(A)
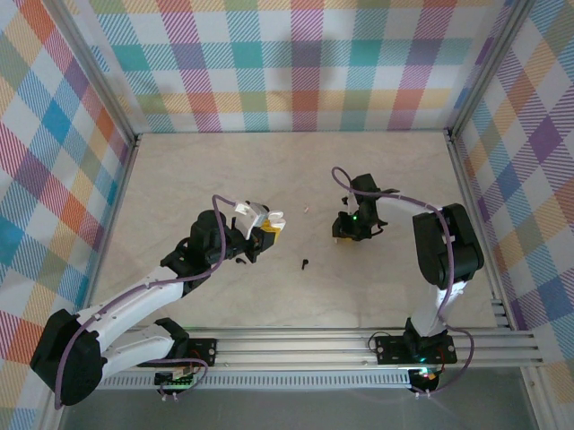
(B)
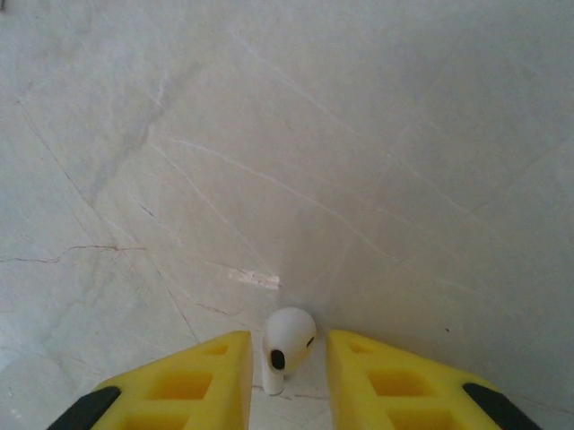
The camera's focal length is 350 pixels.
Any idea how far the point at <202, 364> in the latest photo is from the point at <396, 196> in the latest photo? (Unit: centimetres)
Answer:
I get 5.3 cm.
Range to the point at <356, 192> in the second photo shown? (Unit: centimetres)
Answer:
7.7 cm or so.
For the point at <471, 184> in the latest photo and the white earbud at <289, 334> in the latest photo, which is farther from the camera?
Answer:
The white earbud at <289, 334> in the latest photo is the farther one.
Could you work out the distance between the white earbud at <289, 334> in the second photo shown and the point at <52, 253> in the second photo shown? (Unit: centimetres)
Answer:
10.4 cm
